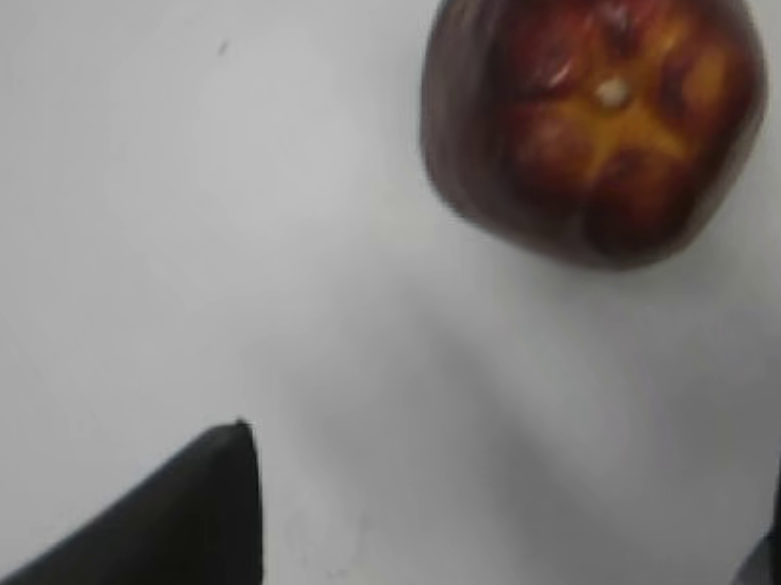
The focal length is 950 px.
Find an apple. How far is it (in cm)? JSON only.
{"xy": [597, 74], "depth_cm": 15.9}
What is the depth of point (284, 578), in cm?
23.9
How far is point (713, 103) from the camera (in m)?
0.160
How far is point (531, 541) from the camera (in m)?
0.240
